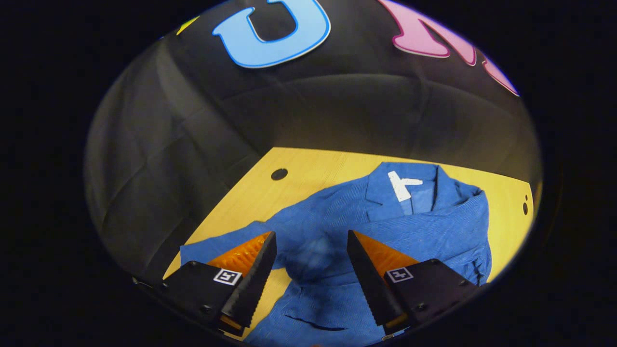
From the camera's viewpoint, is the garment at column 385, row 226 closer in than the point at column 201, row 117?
Yes
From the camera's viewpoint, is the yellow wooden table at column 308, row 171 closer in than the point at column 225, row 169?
Yes
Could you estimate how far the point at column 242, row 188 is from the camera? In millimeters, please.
447 millimeters
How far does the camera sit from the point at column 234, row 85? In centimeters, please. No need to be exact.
36 centimeters
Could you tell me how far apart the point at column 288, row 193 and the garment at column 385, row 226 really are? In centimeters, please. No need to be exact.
25 centimeters
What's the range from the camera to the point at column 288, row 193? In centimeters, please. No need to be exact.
39 centimeters
